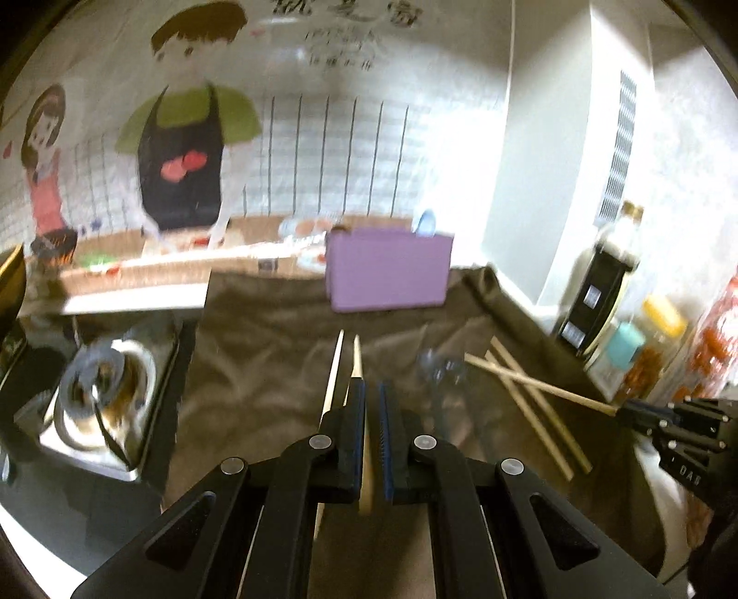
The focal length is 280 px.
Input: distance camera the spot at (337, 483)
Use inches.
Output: 2.5 inches
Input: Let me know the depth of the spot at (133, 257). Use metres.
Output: 0.386 metres
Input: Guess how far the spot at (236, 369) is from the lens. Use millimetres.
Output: 285 millimetres
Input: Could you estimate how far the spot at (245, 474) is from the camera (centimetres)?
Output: 6.2 centimetres
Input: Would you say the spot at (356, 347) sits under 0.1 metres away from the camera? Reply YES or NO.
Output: NO
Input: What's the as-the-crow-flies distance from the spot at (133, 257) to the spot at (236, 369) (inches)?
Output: 13.8 inches
